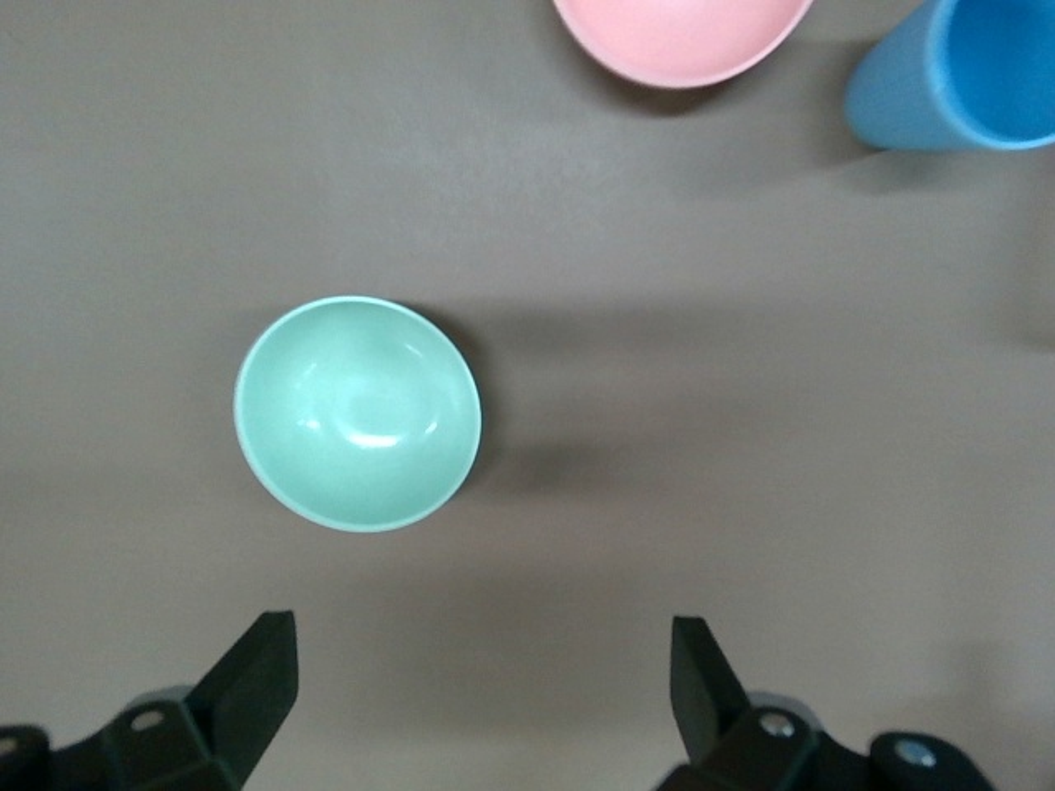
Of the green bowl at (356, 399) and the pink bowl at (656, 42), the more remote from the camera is the green bowl.
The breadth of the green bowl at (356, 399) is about 13.7 centimeters.
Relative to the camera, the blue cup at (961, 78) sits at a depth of 33.7 centimeters.
